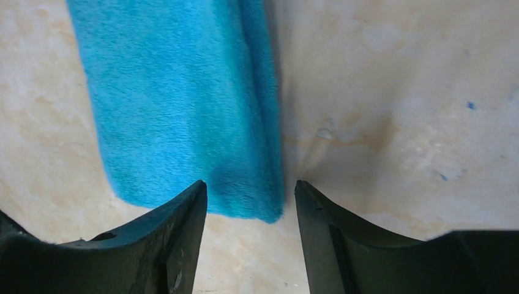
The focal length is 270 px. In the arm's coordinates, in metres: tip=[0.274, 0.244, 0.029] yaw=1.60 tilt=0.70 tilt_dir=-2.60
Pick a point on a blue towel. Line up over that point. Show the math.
Blue towel: pixel (175, 53)
Going straight down, the gripper lands at: (253, 184)
Offset right in the image ~ -0.043 m
Offset up in the image ~ 0.070 m
Image right, in the arm's axes = (cos(yaw), sin(yaw)) = (cos(1.60), sin(1.60)) = (-0.029, 1.000)
Image up, in the arm's axes = (-sin(yaw), cos(yaw)) = (-1.000, -0.029)
Move = offset right * image right + offset up * image up = -0.043 * (-0.029, 1.000) + 0.070 * (-1.000, -0.029) = (-0.069, -0.045) m
Goal = tip + move = (0.274, 0.244) + (-0.069, -0.045) = (0.205, 0.199) m
Length of the move = sqrt((-0.069)**2 + (-0.045)**2) = 0.082 m
Lined up before moving (within 0.02 m)? 0.082 >= 0.02, so no
